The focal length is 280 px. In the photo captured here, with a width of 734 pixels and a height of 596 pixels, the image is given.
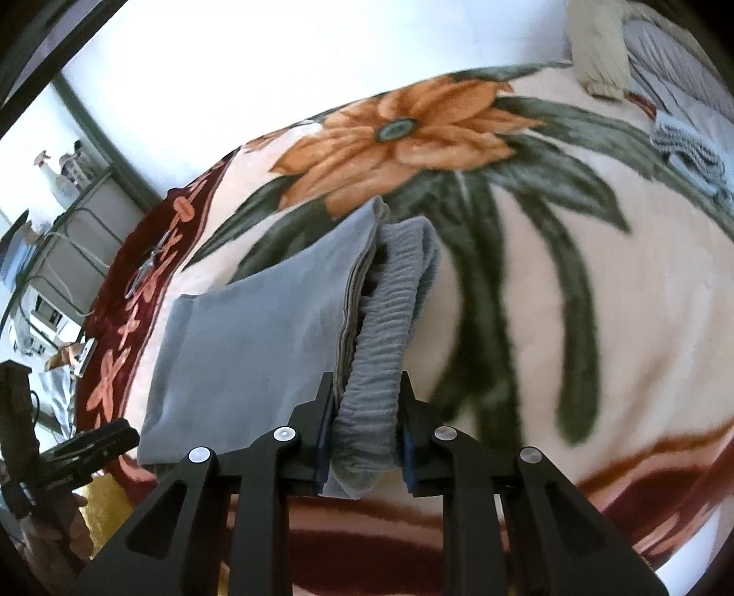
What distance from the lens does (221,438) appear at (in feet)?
0.597

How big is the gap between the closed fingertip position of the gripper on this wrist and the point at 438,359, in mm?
62

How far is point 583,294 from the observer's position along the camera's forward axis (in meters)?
0.149

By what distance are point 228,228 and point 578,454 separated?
0.545 meters

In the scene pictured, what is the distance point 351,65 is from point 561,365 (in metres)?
0.790

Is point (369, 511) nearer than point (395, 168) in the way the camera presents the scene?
Yes

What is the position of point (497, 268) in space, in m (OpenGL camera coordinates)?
(0.091, 0.028, -0.182)

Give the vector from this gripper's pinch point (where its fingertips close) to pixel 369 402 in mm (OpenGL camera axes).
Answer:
(0, 2, 29)

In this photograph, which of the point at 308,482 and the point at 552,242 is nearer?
the point at 308,482

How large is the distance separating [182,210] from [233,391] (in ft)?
2.117

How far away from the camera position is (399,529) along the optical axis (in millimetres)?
135

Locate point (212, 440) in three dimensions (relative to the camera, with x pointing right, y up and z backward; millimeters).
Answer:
(-124, -106, -183)

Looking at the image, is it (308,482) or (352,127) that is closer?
(308,482)

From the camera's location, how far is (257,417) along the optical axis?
180 millimetres

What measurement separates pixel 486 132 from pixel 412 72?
0.431 metres

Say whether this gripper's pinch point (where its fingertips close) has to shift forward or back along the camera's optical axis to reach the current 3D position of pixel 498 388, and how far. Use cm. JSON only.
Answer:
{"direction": "forward", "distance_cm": 2.3}

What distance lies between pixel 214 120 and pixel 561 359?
96.6cm

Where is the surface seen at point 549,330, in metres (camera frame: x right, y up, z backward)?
(0.115, -0.014, -0.151)

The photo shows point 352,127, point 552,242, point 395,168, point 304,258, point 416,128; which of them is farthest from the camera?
point 352,127

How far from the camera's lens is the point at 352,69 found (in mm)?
542

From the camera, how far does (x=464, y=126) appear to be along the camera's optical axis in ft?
1.173

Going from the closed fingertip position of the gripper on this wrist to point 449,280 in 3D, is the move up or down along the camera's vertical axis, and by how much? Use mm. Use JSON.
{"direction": "up", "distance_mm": 55}

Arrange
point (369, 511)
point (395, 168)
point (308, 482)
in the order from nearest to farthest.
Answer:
point (308, 482), point (369, 511), point (395, 168)

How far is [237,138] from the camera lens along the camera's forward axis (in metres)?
0.690

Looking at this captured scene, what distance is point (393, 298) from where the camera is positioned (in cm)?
13.3

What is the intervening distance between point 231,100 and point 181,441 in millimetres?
847

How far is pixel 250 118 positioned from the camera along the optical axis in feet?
2.099
